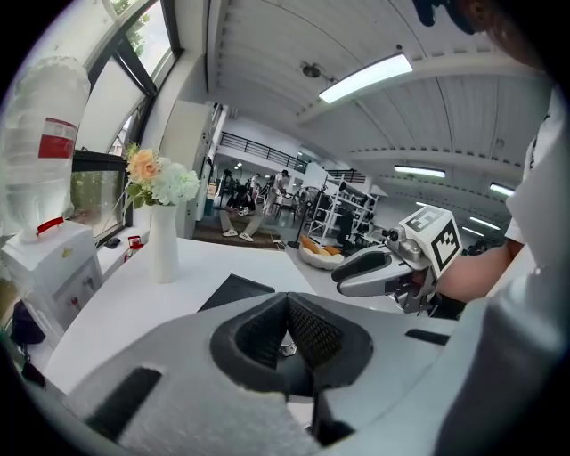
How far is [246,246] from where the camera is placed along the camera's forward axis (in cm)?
226.3

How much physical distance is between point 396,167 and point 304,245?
2.89 meters

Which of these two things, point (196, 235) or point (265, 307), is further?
point (196, 235)

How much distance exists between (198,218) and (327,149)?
11.636 feet

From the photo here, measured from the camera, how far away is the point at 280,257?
2.426 ft

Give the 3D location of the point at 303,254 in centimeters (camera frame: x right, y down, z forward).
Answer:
(33.6, 52.0, 242.6)

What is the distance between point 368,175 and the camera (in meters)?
4.08

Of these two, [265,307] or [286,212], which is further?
[286,212]

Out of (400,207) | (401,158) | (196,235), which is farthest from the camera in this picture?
(400,207)

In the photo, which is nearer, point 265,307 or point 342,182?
point 265,307

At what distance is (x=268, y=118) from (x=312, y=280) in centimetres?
343.9

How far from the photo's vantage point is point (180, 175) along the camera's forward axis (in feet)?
0.83

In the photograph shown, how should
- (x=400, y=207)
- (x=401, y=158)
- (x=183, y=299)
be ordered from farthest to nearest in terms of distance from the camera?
(x=400, y=207)
(x=401, y=158)
(x=183, y=299)

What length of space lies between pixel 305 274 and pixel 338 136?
10.783 feet

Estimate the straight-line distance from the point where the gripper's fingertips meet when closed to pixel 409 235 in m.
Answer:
0.19

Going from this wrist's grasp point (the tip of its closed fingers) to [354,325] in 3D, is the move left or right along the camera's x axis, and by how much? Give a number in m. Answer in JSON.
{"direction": "right", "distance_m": 0.025}

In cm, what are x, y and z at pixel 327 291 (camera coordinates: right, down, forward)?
(60.7, 94.4, 177.0)

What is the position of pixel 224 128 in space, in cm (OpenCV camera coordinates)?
(-275.5, -448.0, 507.7)

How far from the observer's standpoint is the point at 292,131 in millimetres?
2890

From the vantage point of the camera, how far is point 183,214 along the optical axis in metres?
1.32

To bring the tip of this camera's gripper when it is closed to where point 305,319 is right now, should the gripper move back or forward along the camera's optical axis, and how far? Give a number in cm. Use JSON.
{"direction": "back", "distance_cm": 3.4}

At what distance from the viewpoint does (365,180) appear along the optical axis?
4278 mm

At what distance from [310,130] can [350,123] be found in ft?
3.50

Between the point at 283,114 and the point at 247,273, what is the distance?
3366 millimetres

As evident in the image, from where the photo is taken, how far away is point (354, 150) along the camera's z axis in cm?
328.5

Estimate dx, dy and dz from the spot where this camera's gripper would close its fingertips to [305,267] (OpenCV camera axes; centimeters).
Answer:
(36.2, 68.2, 218.7)

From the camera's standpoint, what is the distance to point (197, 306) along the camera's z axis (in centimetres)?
29.3
